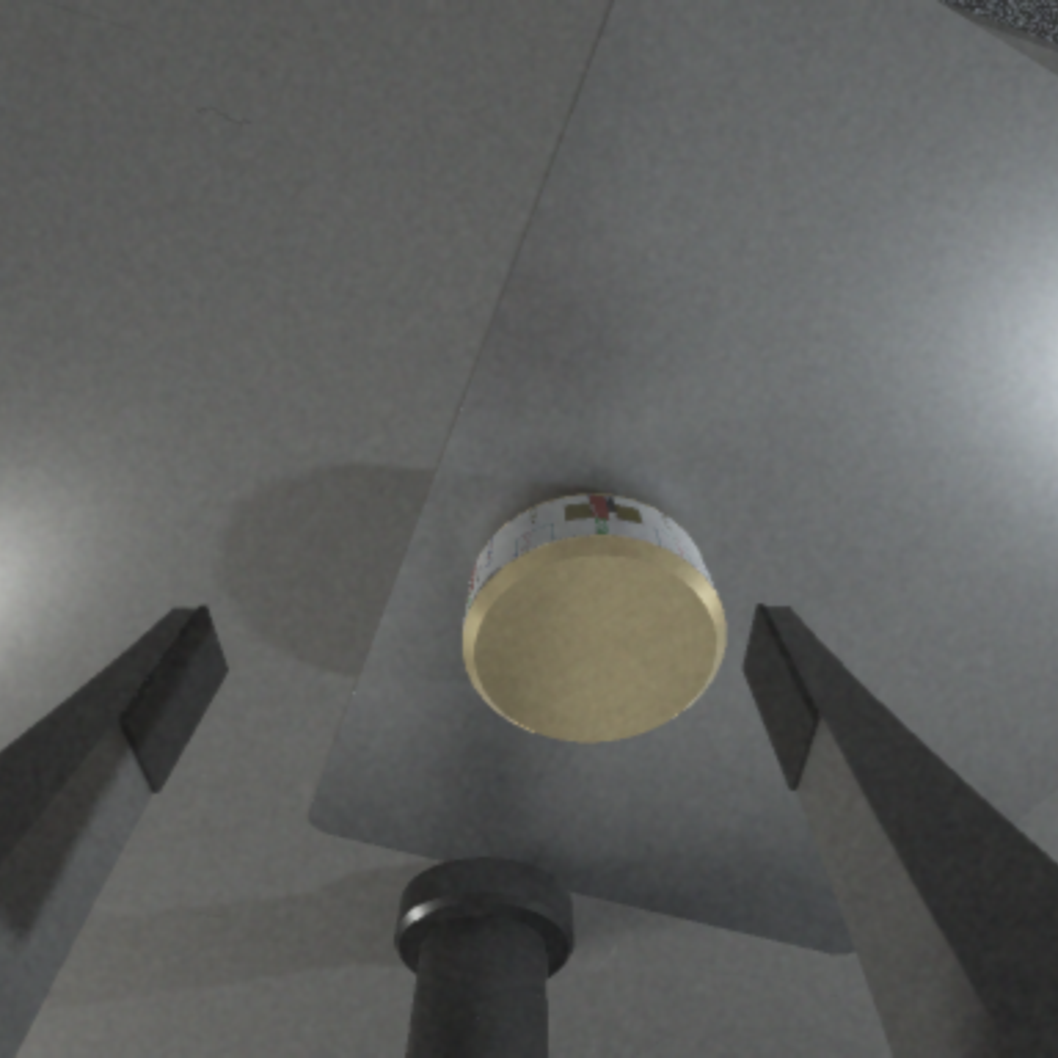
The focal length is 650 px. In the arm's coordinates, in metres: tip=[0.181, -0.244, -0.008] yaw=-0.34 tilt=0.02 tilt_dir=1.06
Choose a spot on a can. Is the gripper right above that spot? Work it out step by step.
Can: pixel (590, 621)
Going straight down, the gripper lands at: (501, 455)
Gap right in the image ≈ 0.028 m
Gap up in the image ≈ -0.039 m
Image right, in the arm's axes = (cos(yaw), sin(yaw)) = (cos(-0.34), sin(-0.34)) = (0.943, -0.333)
Image up, in the arm's axes = (-sin(yaw), cos(yaw)) = (0.333, 0.943)
Move = gap right * image right + gap up * image up = 0.028 * (0.943, -0.333) + (-0.039) * (0.333, 0.943) = (0.013, -0.046) m
Goal = tip + move = (0.181, -0.244) + (0.013, -0.046) = (0.194, -0.290) m
Distance to move = sqrt(0.013^2 + (-0.046)^2) = 0.048 m
Lined up (within 0.02 m)? 0.048 >= 0.02, so no
